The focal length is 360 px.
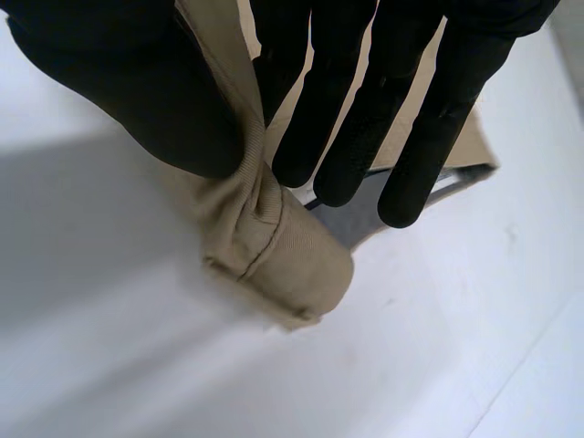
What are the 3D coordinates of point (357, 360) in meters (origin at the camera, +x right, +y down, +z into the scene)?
(0.046, 0.096, 0.239)

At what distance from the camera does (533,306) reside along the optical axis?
38.7cm

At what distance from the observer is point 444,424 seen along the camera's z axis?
27.4 centimetres

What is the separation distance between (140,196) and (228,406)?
0.384ft

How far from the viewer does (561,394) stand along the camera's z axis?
15.07 inches

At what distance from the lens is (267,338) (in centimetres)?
20.5

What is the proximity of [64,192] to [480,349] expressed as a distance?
0.34m

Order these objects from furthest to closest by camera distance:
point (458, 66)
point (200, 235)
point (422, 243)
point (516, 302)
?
point (516, 302) → point (422, 243) → point (200, 235) → point (458, 66)

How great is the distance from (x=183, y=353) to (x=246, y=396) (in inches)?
1.70

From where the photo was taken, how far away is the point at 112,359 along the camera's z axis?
16.1 centimetres

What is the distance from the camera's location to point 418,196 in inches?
4.75

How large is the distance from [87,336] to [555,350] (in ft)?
1.52

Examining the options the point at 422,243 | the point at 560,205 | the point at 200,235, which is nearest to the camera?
the point at 200,235

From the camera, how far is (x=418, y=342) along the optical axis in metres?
0.28

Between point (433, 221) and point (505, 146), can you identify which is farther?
point (505, 146)

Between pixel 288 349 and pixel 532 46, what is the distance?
605 mm

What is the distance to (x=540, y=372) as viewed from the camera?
368 mm

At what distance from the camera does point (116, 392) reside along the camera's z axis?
0.16 m

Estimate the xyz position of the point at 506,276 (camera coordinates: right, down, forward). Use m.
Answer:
(0.224, 0.063, 0.367)

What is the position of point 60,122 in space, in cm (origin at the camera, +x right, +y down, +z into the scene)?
(-10.7, -4.4, 16.7)

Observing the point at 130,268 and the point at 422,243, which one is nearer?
the point at 130,268

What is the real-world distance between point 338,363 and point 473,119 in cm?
30.8

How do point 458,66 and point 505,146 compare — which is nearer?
point 458,66
